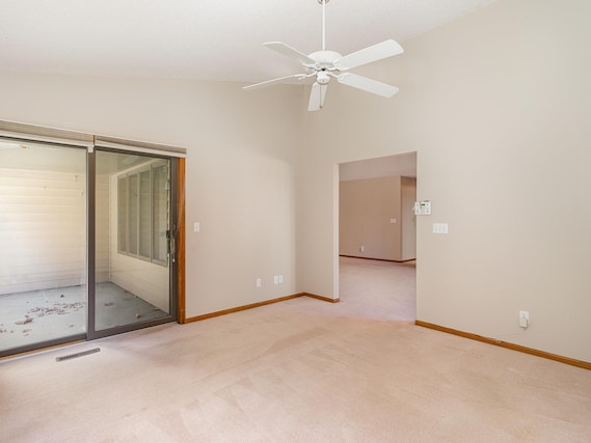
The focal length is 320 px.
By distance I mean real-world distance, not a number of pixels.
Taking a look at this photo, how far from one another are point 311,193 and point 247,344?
8.92ft

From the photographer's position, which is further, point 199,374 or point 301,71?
point 301,71

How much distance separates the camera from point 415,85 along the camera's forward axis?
12.8 feet

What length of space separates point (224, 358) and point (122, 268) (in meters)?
1.80

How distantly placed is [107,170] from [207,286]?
183 cm

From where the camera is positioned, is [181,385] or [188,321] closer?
[181,385]

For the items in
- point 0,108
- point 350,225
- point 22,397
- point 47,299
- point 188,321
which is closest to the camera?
point 22,397

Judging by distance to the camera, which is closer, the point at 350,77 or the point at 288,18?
the point at 350,77

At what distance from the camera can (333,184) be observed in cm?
496

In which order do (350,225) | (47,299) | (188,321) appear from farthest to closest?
(350,225) → (188,321) → (47,299)

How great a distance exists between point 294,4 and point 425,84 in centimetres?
194

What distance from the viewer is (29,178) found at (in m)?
3.03

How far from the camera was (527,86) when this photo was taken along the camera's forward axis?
10.4 ft

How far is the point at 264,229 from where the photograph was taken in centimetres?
482

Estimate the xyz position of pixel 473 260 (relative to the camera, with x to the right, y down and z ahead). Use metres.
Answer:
(1.91, 0.43, 3.55)

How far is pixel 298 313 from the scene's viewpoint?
14.4ft

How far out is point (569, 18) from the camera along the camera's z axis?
2937mm

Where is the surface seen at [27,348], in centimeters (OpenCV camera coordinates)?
(-254, 120, 294)

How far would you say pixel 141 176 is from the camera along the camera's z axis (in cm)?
388

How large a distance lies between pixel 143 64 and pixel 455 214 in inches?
144

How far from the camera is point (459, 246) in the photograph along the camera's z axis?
365cm

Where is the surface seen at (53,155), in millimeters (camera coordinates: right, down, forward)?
(-2462, -675, 3166)

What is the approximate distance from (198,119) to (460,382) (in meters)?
3.88
